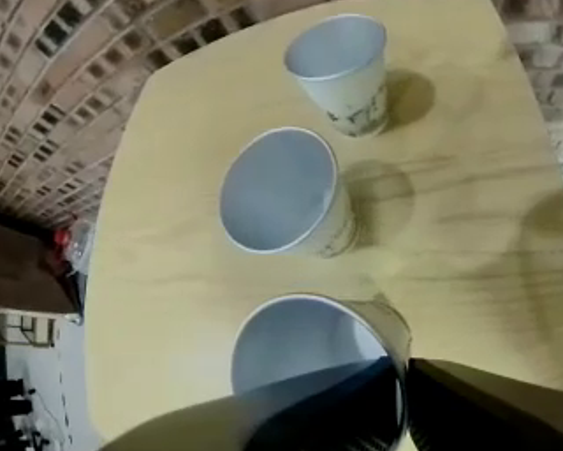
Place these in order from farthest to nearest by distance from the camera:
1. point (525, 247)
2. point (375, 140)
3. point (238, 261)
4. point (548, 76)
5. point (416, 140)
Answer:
point (548, 76)
point (238, 261)
point (375, 140)
point (416, 140)
point (525, 247)

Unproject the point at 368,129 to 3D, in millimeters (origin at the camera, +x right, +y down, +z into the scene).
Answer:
(72, -86, 220)

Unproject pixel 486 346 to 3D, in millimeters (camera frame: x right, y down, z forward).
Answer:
(132, 86, 133)

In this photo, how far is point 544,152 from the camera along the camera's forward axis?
5.51 inches

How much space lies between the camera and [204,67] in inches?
16.58

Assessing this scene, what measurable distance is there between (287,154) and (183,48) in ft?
1.459

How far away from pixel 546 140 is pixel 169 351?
0.415 metres

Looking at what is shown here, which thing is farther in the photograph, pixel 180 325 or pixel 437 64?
pixel 180 325

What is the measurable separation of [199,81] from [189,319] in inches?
13.26

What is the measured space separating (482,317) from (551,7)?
0.509 metres

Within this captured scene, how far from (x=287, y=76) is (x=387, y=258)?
252mm

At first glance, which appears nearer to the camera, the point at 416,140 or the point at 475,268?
the point at 475,268

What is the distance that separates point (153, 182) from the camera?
0.374 meters

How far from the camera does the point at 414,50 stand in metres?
0.237

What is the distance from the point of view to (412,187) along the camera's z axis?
0.194m

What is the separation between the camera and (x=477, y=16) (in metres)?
0.211

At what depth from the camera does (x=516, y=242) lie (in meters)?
0.139

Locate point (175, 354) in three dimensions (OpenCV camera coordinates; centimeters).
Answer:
(-11.6, 12.7, 27.4)

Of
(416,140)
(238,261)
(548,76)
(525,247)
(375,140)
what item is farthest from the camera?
(548,76)

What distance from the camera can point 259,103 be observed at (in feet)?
1.046

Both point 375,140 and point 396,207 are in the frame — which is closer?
point 396,207

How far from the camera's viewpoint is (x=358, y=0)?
31.5 centimetres

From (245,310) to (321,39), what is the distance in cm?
23.4
